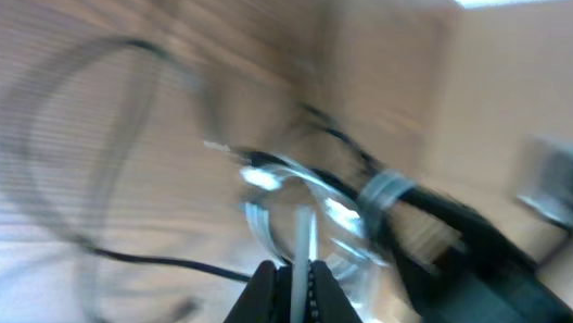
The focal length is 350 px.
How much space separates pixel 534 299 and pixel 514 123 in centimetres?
69.0

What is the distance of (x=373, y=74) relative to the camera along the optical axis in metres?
0.594

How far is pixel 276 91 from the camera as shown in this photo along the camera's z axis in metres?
0.433

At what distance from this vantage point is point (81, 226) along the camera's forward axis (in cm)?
29.7

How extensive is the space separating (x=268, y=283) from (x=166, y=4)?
0.305m

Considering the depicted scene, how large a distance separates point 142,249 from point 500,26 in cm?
84.0

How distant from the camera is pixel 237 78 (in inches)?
15.17

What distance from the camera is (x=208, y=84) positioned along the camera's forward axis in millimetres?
360

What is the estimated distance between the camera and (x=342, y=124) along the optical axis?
21.72 inches

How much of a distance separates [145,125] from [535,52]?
785mm

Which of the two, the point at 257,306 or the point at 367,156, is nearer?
the point at 257,306

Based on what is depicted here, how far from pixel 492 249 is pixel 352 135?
406 mm

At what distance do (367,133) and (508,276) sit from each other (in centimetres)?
45.3

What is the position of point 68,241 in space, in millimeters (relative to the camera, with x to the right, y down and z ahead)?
(-178, 66, 291)

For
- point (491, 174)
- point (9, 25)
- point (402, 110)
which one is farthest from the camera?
point (491, 174)

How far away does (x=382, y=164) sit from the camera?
0.681 m

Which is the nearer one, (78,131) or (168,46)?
(78,131)

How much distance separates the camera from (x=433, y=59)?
30.41 inches

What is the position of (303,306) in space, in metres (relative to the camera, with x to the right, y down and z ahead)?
(0.004, 0.032, 0.077)

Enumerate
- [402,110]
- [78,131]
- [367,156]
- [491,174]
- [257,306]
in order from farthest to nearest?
1. [491,174]
2. [402,110]
3. [367,156]
4. [78,131]
5. [257,306]

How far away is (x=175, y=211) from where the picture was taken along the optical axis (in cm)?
36.0

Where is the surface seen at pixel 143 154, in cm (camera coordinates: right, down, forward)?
(-13.0, -0.6, 32.4)

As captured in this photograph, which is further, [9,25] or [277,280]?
[9,25]
